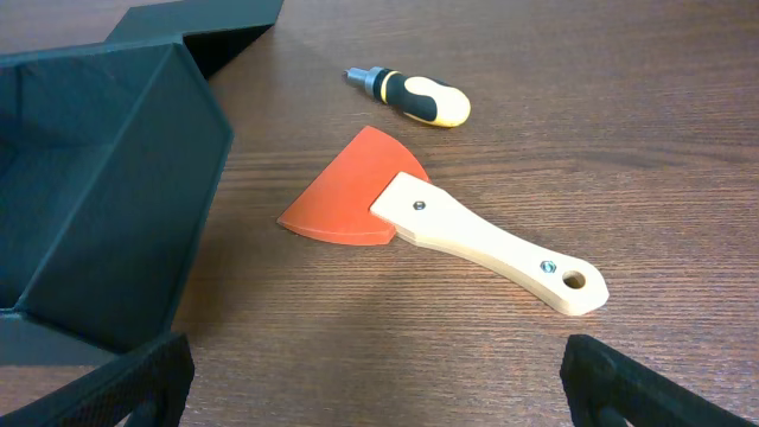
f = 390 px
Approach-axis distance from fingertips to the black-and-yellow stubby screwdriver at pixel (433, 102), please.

19.6 cm

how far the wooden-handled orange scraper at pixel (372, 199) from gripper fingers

14.9 cm

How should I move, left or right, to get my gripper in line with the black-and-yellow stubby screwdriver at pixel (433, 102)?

right

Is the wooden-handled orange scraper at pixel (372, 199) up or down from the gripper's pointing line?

down

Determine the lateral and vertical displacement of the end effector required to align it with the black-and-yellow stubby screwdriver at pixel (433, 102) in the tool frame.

right 3.8 cm, up 3.0 cm

